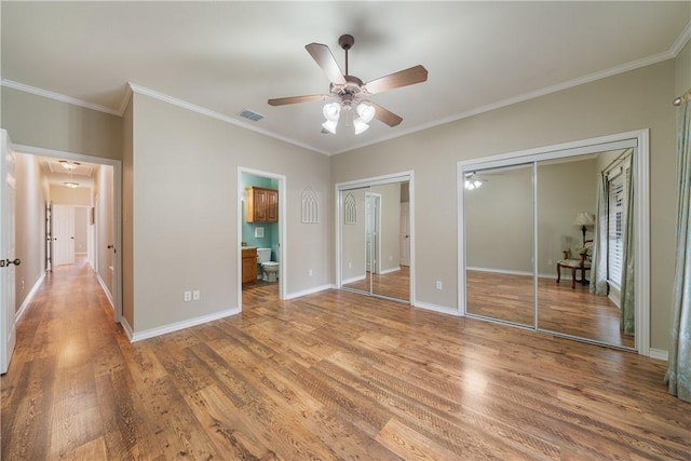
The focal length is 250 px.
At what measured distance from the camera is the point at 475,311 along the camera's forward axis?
3.66 meters

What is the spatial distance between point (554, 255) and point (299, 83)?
3864 mm

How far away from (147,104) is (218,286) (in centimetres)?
244

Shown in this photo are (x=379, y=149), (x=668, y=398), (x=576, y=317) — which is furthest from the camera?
(x=379, y=149)

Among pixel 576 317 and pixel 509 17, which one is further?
pixel 576 317

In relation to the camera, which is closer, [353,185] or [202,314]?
[202,314]

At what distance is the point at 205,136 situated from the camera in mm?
3471

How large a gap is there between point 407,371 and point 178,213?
3.21 m

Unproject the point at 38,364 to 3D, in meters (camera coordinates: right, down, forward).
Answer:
(-2.88, 1.25, 2.36)

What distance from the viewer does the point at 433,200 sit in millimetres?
3902

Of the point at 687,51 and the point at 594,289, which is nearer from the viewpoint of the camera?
the point at 687,51

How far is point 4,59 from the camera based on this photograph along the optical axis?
2.33 m

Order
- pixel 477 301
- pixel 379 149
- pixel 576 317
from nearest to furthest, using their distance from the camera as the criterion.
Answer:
pixel 576 317 → pixel 477 301 → pixel 379 149

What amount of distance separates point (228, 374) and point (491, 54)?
3.79 metres

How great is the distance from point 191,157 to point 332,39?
7.70ft

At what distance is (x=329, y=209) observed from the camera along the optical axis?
17.7 ft

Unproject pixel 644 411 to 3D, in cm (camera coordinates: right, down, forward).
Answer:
(205, 125, 173)

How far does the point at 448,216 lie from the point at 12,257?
4.96 metres

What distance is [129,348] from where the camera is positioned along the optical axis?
2707mm

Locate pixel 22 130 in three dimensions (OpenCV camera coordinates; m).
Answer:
(-3.54, -1.10, 2.76)

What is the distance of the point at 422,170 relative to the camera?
402 centimetres

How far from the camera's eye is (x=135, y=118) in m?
2.87

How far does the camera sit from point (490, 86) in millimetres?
2900
